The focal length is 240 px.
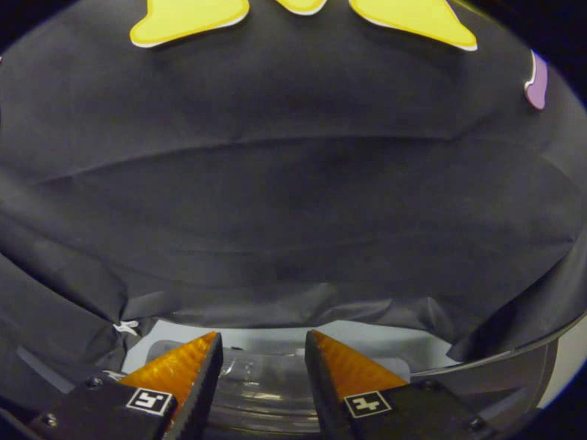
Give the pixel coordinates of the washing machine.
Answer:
(265,406)

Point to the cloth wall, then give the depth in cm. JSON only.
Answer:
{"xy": [265, 216], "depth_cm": 42.6}

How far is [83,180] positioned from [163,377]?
423 mm

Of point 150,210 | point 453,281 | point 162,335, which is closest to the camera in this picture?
point 150,210

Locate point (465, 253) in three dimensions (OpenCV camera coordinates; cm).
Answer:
(54.5, 10.2, 59.8)

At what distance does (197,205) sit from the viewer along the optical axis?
1.278 ft

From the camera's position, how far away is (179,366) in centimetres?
8.5

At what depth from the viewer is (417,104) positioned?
242mm

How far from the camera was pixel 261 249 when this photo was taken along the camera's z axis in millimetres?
534

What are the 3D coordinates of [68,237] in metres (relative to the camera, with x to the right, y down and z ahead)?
(-0.595, 0.033, 0.424)

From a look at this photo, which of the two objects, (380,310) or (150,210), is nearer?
(150,210)

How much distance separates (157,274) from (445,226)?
822 millimetres

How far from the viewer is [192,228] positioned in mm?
449

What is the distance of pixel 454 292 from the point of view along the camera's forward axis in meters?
0.778

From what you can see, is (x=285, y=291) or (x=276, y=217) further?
(x=285, y=291)

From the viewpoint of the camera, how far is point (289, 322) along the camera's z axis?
92.1 centimetres

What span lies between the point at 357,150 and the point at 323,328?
0.894 metres

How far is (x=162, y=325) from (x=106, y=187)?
34.80 inches

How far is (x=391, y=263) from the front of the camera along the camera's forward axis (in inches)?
24.84
